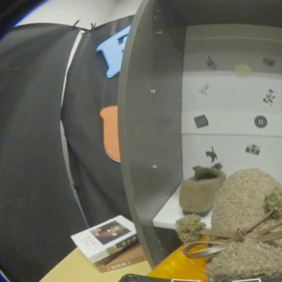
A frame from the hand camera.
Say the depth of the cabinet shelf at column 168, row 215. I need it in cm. 32.2 cm
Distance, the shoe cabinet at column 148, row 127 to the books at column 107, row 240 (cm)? 49.5 cm
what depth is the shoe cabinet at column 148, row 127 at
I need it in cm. 33.7 cm
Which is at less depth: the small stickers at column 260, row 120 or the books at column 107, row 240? The small stickers
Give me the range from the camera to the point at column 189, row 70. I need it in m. 0.491 m
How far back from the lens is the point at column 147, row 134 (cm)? 33.4 cm
